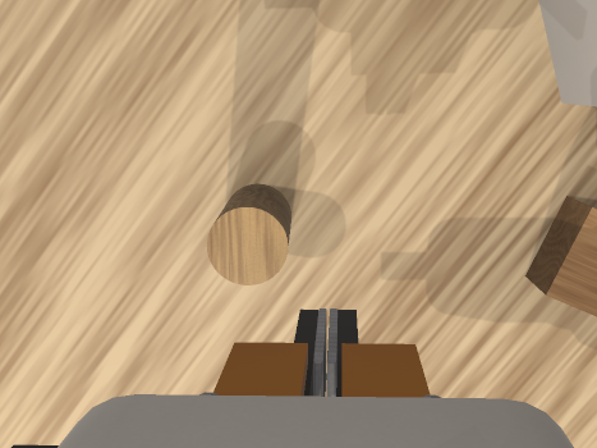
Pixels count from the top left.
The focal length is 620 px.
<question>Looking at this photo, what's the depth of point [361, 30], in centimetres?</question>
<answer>The camera is 24.3 centimetres from point [361, 30].</answer>
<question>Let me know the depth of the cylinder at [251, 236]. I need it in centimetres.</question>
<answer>I'd estimate 21.4 centimetres.</answer>
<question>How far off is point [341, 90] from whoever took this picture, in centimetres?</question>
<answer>24.8 centimetres.</answer>
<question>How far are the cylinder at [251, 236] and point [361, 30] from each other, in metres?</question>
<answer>That's roughly 0.096 metres.</answer>
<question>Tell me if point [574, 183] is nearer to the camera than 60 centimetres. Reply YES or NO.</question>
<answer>YES</answer>
